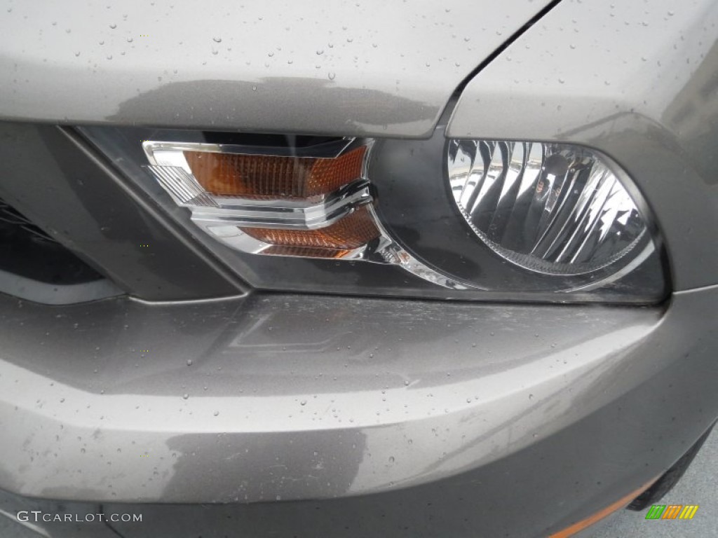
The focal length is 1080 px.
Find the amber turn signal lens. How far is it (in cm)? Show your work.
Pixel: (273, 174)
Edges: (192, 173), (360, 174)
Size in the image = √((360 − 192)² + (174 − 173)²) = 168 px
Actual size ≈ 13.7 cm
Distance = focal length × actual size ÷ size in the image = 1080 × 13.7 ÷ 168 = 88.1 cm
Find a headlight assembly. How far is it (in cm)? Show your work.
Pixel: (404, 213)
Edges: (85, 136), (658, 243)
Size in the image = √((658 − 85)² + (243 − 136)²) = 583 px
Actual size ≈ 48.6 cm
Distance = focal length × actual size ÷ size in the image = 1080 × 48.6 ÷ 583 = 90.0 cm
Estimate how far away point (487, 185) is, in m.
0.89
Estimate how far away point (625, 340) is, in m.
0.89
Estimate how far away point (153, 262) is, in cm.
92.9
